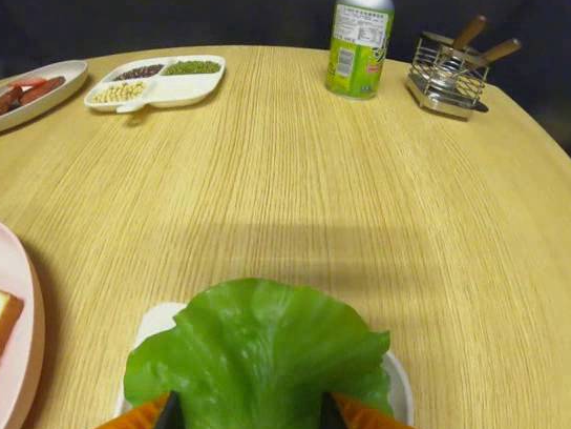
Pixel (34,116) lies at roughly 327 mm from the camera.
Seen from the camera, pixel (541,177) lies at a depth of 316 mm.
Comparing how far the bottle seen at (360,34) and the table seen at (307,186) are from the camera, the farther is the bottle.
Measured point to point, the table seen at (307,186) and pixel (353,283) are 94 mm apart.
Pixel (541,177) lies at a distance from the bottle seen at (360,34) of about 262 mm.
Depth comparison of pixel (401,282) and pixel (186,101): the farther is pixel (186,101).
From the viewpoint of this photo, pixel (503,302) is 200 mm away.
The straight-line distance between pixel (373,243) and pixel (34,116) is 412 mm.
